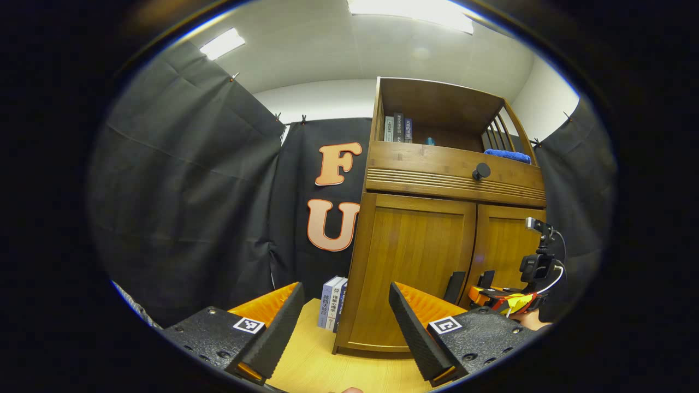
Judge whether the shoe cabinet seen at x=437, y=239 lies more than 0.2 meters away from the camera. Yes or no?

yes

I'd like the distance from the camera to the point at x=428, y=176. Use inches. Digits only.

15.1

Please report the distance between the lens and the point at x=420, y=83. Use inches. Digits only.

21.5

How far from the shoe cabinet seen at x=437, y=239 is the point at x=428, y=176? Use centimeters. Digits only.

17.1

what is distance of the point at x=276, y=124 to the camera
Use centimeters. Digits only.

100.9

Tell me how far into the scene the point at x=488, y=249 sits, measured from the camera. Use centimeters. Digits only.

29.9

